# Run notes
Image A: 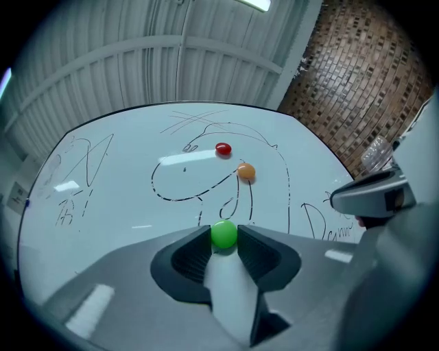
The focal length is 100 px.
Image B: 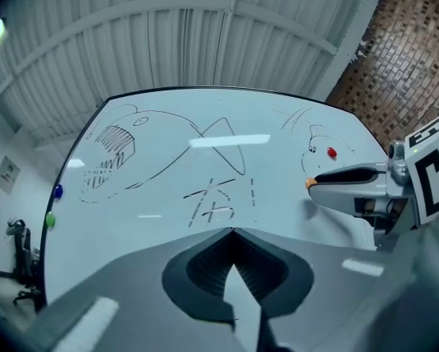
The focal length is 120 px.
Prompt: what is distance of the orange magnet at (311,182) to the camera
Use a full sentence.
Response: From the viewpoint of this photo, the orange magnet at (311,182) is 16.1 cm away.

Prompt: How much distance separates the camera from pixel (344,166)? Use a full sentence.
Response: The camera's distance to pixel (344,166) comes out to 22.3 cm.

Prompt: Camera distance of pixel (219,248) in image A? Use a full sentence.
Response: The distance between the lens and pixel (219,248) in image A is 11.2 cm.

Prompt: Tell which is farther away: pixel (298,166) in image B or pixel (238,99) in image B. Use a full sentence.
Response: Of pixel (298,166) in image B and pixel (238,99) in image B, the more distant from the viewpoint is pixel (238,99) in image B.

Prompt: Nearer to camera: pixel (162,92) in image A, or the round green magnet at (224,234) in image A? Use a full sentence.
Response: Between pixel (162,92) in image A and the round green magnet at (224,234) in image A, the one more in the foreground is the round green magnet at (224,234) in image A.

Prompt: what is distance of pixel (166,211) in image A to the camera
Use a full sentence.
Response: Pixel (166,211) in image A sits 11.0 cm from the camera.

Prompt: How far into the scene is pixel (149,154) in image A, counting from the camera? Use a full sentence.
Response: The photo places pixel (149,154) in image A at a depth of 15.7 cm.

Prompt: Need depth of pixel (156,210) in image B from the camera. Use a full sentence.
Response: The range from the camera to pixel (156,210) in image B is 16.3 cm.

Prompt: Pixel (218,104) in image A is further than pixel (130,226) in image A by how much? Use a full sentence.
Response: With pixel (130,226) in image A set to zero depth, pixel (218,104) in image A sits at 25.9 cm.

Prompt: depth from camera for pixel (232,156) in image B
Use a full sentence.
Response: The distance between the lens and pixel (232,156) in image B is 21.4 cm.

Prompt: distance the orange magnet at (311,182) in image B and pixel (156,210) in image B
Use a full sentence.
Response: The distance from the orange magnet at (311,182) in image B to pixel (156,210) in image B is 23.0 cm.

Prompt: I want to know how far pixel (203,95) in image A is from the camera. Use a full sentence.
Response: The distance between the lens and pixel (203,95) in image A is 122.6 cm.

